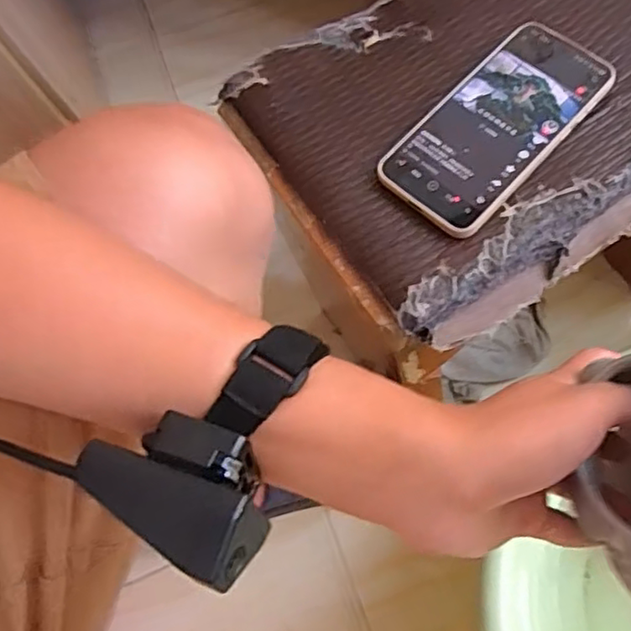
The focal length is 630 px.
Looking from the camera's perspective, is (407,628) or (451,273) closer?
(451,273)

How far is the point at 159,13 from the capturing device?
1256 mm

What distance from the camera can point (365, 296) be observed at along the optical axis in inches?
15.69

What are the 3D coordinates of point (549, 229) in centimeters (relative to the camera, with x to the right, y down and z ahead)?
(15.0, -5.5, 38.3)

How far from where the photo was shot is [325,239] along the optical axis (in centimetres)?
41.9

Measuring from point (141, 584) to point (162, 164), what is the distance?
1.804 ft

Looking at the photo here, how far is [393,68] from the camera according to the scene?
450mm

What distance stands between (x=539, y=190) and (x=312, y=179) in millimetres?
151

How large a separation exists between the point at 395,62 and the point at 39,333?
12.46 inches

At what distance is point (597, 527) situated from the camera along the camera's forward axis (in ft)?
0.868

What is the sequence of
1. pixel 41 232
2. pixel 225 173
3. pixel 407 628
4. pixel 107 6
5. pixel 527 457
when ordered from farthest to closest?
1. pixel 107 6
2. pixel 407 628
3. pixel 225 173
4. pixel 41 232
5. pixel 527 457

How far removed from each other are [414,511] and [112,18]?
3.812 feet

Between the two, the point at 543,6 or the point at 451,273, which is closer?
the point at 451,273

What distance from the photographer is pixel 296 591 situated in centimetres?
71.7

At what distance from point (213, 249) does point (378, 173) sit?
0.131 meters

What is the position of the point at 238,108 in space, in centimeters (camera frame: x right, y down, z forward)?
(-5.3, -15.3, 47.2)

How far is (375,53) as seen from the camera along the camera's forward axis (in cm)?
46.1

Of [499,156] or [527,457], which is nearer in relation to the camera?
[527,457]

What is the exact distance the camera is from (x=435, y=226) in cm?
38.7

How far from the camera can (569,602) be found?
25.53 inches

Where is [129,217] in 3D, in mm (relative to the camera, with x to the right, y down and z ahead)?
(-86, -48, 318)

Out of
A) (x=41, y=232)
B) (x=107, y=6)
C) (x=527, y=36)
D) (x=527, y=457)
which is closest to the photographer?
(x=527, y=457)

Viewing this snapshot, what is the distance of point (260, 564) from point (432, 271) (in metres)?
0.474
